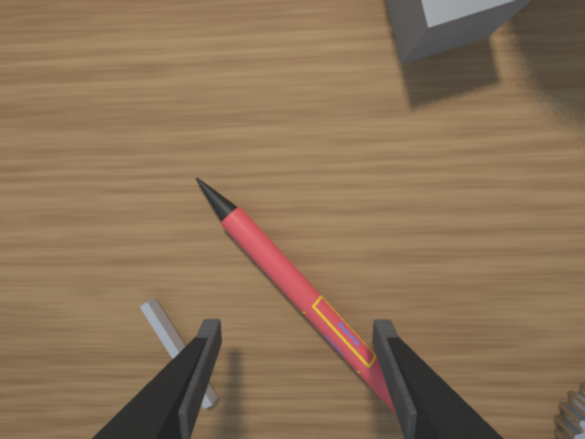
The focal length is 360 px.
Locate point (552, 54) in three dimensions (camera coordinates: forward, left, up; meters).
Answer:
(0.143, -0.103, 0.065)

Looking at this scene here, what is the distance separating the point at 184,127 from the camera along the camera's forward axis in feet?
0.510

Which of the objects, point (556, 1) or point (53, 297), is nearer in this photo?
point (556, 1)

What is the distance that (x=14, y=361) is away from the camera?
17.1cm

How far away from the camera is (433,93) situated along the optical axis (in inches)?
5.81

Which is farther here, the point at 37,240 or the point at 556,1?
the point at 37,240

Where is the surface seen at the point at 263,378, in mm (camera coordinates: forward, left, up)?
(164, 13, -72)

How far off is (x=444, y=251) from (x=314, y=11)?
11.3 centimetres

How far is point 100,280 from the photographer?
16.4cm

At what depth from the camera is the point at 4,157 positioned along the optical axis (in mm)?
162

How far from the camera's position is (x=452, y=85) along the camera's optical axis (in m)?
0.147

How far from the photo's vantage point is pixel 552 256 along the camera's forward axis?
15.1 centimetres

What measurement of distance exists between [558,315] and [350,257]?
0.091 meters

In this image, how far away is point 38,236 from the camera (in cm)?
16.4

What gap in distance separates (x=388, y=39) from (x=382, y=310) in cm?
11.3

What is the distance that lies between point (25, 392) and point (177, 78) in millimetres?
163
